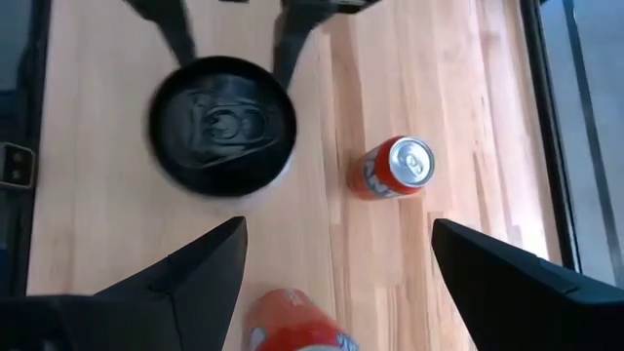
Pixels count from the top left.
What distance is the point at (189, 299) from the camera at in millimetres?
66
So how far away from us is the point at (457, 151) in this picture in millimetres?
491
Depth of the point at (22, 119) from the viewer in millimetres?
358
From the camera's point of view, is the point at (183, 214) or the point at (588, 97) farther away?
point at (588, 97)
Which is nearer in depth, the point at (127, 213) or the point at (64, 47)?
point at (127, 213)
